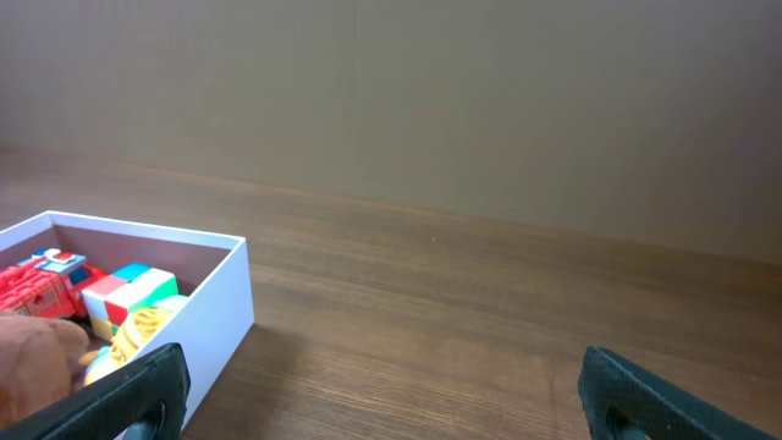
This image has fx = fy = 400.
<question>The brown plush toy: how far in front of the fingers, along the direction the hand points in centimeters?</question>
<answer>11.1</answer>
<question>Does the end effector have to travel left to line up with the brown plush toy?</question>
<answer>Yes</answer>
